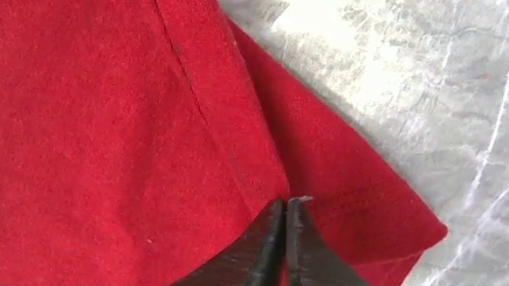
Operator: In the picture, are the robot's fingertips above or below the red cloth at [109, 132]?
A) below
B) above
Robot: A
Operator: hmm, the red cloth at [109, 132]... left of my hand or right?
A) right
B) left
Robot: B
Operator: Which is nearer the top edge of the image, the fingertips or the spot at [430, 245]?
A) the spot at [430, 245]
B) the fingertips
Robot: B
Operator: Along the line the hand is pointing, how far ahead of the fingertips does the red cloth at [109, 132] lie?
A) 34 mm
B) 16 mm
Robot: B
